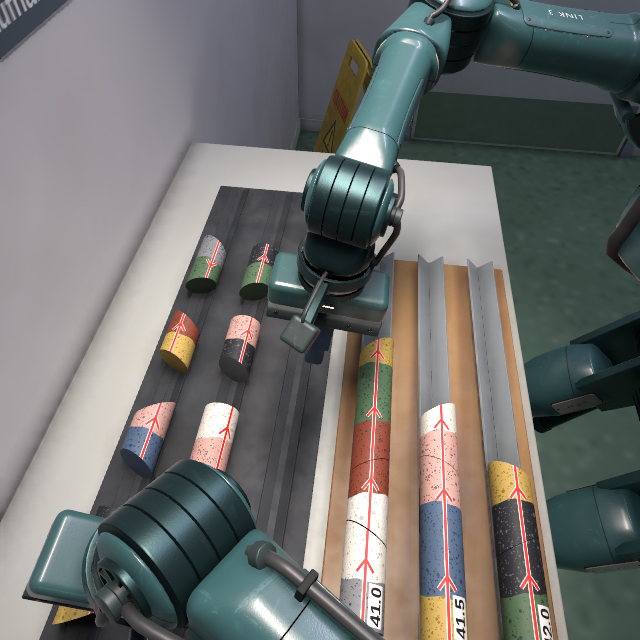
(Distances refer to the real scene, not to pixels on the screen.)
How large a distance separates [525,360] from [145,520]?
163.3cm

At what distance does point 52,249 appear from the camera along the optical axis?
0.602 m

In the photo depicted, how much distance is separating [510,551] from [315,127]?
236.0cm

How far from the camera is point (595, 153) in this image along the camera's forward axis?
2.441 m

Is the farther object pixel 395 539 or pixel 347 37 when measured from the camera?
pixel 347 37

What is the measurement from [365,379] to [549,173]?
2144 mm

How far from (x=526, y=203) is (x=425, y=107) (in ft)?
2.138

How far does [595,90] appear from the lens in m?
2.216

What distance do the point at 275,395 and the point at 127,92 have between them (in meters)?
0.496

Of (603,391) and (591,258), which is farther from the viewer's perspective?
(591,258)

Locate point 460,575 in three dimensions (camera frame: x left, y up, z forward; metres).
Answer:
(-0.130, -0.237, 0.471)

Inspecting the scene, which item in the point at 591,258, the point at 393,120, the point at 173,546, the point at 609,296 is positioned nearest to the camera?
the point at 173,546

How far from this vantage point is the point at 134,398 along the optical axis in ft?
2.138

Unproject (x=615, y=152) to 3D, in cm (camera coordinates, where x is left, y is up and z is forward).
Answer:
(-141.1, 80.0, 242.2)

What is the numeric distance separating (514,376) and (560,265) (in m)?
1.486

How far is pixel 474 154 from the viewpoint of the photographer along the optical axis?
2432mm

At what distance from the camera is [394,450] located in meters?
0.599

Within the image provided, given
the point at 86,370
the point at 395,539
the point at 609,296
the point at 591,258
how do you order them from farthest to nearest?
1. the point at 591,258
2. the point at 609,296
3. the point at 86,370
4. the point at 395,539

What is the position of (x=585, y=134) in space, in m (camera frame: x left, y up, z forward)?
(-1.241, 0.867, 2.371)

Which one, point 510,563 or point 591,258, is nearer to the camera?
point 510,563

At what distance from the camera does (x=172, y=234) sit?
851 mm

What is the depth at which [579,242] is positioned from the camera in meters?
2.046

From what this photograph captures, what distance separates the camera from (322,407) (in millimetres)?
643
